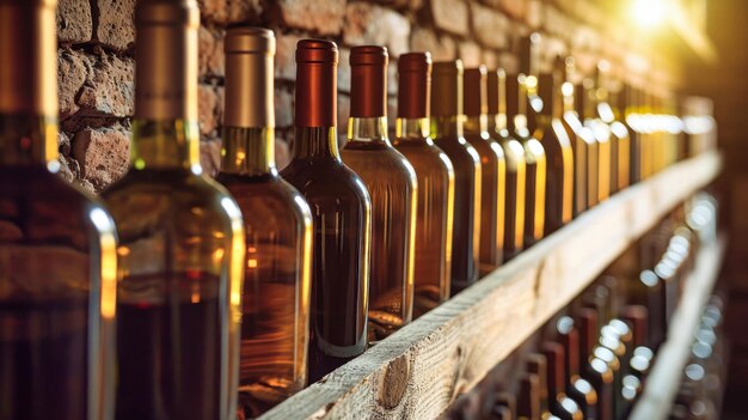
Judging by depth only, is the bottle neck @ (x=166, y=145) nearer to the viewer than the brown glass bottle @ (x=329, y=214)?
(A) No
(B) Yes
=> B
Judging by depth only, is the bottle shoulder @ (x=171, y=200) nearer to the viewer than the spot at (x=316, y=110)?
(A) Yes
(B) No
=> A
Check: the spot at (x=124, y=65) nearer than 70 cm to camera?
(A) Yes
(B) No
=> B
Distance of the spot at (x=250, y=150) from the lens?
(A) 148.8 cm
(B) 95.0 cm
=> B
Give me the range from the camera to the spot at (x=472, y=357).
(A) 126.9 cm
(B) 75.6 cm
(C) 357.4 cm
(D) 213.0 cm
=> A
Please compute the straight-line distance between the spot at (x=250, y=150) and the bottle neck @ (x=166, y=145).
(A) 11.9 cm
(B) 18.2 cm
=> A
